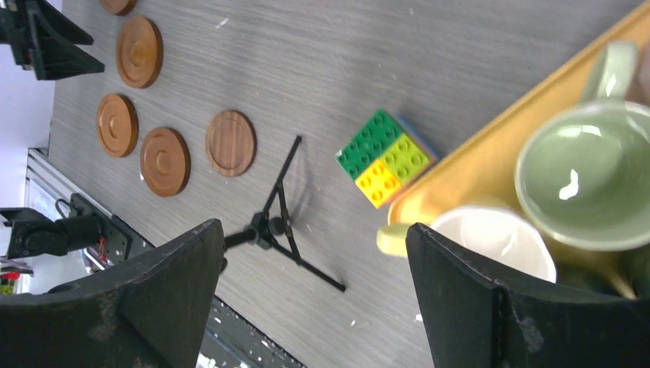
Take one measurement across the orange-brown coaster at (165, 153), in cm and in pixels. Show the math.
Real size ≈ 10.7 cm
Edges: (165, 128), (165, 196)
Size in pixels = 196 - 128 = 68 px
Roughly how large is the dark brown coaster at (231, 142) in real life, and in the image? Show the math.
Real size ≈ 8.9 cm
Edges: (230, 110), (230, 176)
Size in pixels = 176 - 110 = 66 px
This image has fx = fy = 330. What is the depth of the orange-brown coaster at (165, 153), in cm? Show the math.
Depth = focal length × real size / size in pixels = 330 × 10.7 / 68 = 51.9 cm
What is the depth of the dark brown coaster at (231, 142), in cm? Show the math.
Depth = focal length × real size / size in pixels = 330 × 8.9 / 66 = 44.5 cm
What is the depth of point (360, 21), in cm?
35.1
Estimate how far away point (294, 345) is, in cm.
44.0
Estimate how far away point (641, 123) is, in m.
0.199
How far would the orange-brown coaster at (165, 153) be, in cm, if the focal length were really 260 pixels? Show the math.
Depth = focal length × real size / size in pixels = 260 × 10.7 / 68 = 40.9 cm
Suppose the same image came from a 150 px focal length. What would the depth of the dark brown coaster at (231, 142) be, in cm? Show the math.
Depth = focal length × real size / size in pixels = 150 × 8.9 / 66 = 20.2 cm
